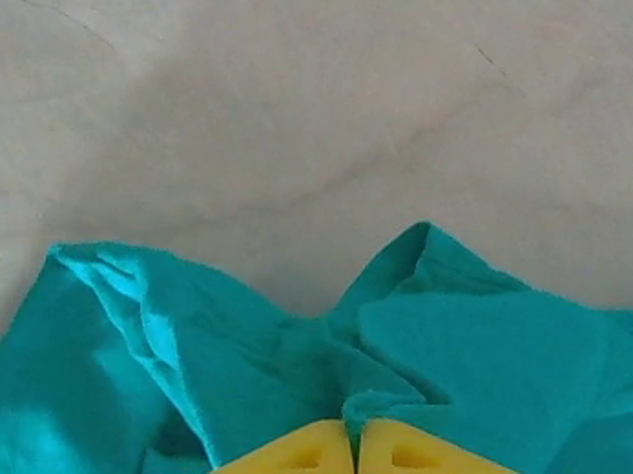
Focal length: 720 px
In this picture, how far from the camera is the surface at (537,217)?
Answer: Approximately 31.9 cm.
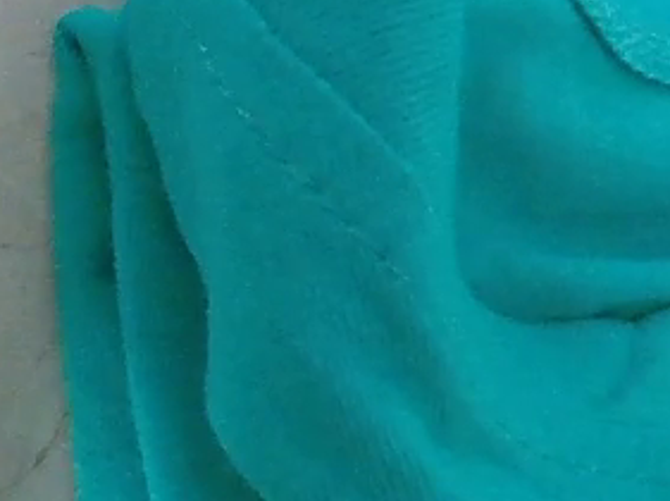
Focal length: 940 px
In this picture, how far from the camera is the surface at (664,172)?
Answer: Approximately 9.7 cm.
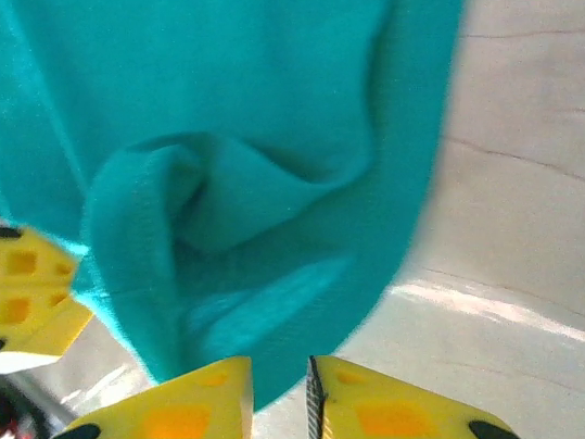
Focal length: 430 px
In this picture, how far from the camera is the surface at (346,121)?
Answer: Approximately 11.7 cm.
